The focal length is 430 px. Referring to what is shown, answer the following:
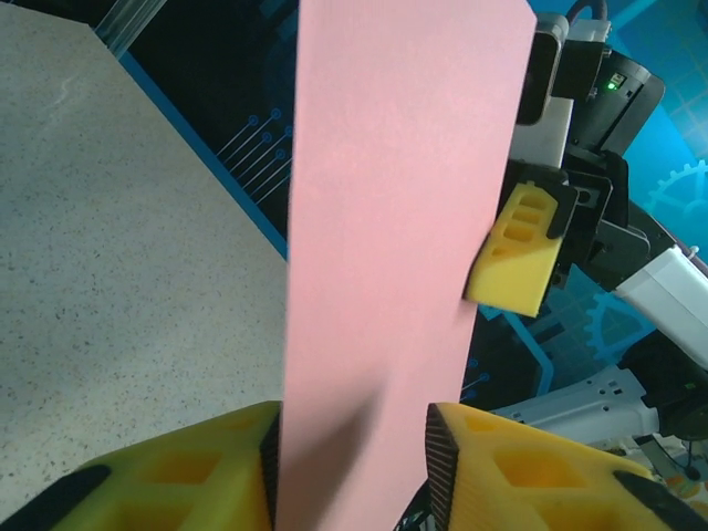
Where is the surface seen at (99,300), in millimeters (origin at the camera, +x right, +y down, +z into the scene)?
(-237, 33, 397)

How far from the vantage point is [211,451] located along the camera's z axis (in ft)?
0.23

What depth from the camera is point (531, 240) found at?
16.3 cm

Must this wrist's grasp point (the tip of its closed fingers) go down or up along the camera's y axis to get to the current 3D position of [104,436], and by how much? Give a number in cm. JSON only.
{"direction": "down", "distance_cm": 9.9}

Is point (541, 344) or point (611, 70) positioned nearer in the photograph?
point (611, 70)

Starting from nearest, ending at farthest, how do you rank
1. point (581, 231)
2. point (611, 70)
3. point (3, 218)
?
point (581, 231) < point (611, 70) < point (3, 218)

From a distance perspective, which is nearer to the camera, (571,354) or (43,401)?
(43,401)

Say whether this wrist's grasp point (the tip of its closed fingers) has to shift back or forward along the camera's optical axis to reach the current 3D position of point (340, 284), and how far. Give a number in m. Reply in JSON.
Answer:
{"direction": "back", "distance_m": 0.018}

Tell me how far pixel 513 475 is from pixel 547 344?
719 millimetres

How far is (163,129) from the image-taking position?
66.5 centimetres

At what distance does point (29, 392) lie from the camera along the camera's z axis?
0.31m

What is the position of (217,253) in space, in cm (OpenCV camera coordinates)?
(-18.7, -1.5, 59.1)

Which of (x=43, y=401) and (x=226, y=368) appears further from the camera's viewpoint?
(x=226, y=368)

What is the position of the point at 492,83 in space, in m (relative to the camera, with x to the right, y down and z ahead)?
(0.042, -0.054, 0.128)

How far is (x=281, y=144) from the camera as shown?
2.467 ft

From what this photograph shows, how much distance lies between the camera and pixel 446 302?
0.477 ft

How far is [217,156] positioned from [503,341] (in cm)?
60.2

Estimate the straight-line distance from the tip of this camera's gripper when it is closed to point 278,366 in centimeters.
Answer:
48.0

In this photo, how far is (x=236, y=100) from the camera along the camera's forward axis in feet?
2.43

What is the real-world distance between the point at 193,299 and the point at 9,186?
0.665 feet

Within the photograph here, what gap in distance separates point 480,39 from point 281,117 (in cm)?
67.7

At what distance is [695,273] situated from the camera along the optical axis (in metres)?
0.33

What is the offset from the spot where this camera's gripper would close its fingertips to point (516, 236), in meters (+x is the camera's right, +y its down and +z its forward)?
(0.063, -0.046, 0.077)

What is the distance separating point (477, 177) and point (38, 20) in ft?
2.30

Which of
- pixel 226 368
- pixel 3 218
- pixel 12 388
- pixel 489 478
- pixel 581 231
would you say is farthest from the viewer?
pixel 226 368

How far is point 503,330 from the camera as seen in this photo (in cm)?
72.9

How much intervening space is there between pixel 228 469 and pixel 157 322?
0.42 m
